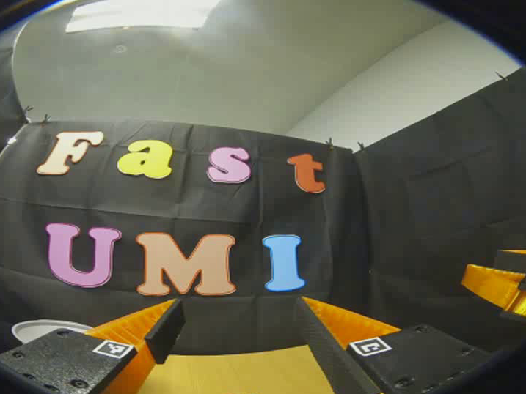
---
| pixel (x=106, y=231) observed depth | 60.0 centimetres. |
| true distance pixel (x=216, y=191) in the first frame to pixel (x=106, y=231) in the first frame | 40.3 centimetres. |
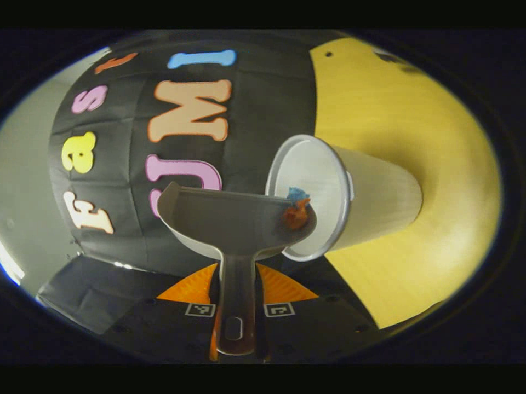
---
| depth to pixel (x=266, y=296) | 8.2 centimetres. |
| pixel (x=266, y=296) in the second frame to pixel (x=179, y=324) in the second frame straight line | 5.0 centimetres. |
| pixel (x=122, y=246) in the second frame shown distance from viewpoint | 59.9 centimetres. |
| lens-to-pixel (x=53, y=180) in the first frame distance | 57.9 centimetres. |
